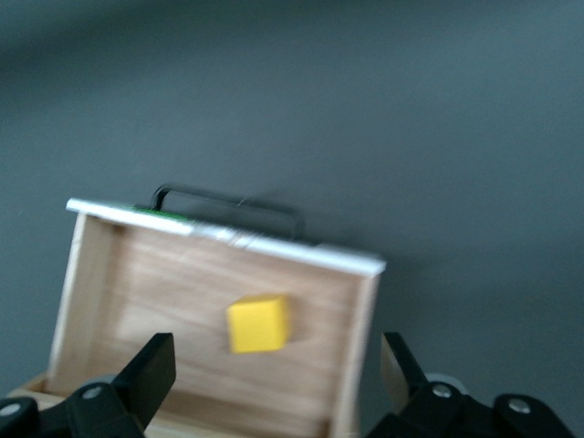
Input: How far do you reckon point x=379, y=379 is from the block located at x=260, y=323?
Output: 0.249m
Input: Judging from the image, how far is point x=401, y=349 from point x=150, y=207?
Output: 0.468m
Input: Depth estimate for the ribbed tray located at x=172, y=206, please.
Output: This photo doesn't show any ribbed tray.
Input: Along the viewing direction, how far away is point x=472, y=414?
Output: 0.099m
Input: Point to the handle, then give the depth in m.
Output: x=228, y=203, 0.504m
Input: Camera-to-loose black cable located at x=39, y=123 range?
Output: I can't spot any loose black cable.
